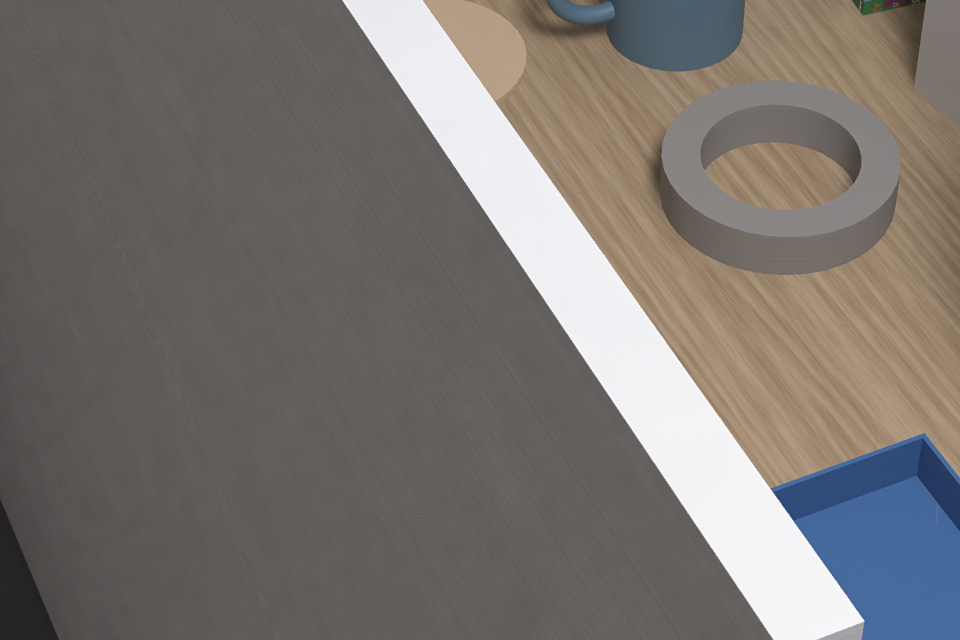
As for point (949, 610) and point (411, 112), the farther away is point (949, 610).
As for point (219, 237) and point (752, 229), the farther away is point (752, 229).
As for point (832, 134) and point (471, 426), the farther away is point (832, 134).
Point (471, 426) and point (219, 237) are 0.27 meters apart.
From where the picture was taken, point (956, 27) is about 1.21 meters away.
